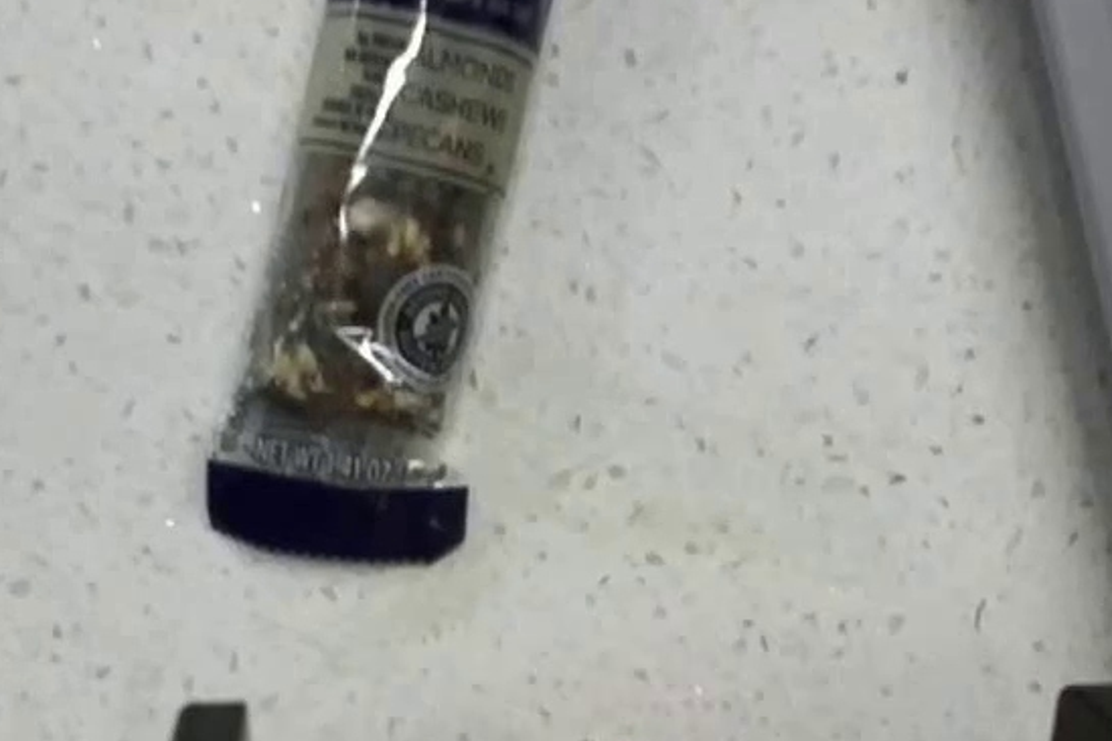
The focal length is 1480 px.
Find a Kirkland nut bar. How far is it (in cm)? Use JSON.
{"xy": [327, 478], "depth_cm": 25.3}
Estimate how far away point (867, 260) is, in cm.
25.4
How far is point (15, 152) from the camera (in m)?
0.257
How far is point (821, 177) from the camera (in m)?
0.252
